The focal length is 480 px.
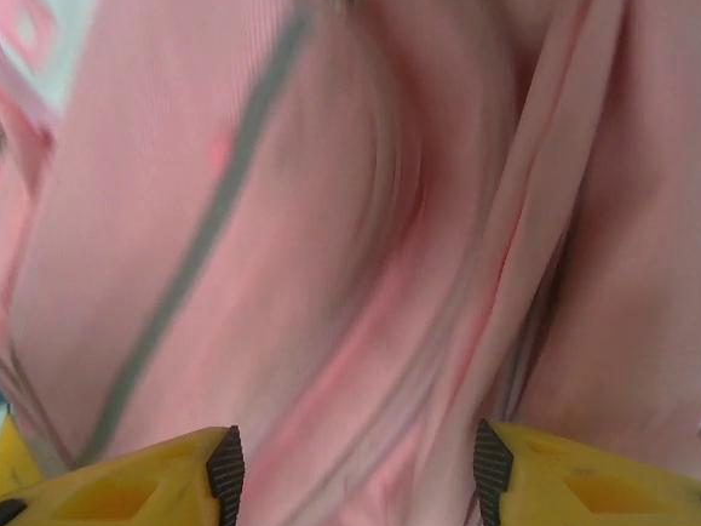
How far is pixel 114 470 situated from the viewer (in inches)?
2.79

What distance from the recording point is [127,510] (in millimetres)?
72

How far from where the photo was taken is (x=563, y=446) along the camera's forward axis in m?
0.077

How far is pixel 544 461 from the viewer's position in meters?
0.072

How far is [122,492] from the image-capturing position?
7.1 centimetres

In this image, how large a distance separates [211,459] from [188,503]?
1.0 centimetres

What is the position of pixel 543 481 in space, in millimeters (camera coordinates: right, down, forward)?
(27, 30, 66)

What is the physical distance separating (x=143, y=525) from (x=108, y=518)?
0.018 metres

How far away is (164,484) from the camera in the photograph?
67 millimetres

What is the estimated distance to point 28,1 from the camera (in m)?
0.189

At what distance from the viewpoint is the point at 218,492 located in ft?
0.260

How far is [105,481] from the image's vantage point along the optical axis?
69mm

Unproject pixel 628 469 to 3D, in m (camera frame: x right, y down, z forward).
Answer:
(0.041, 0.030, 0.069)

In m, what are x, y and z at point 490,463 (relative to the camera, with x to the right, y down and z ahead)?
(0.025, 0.035, 0.083)
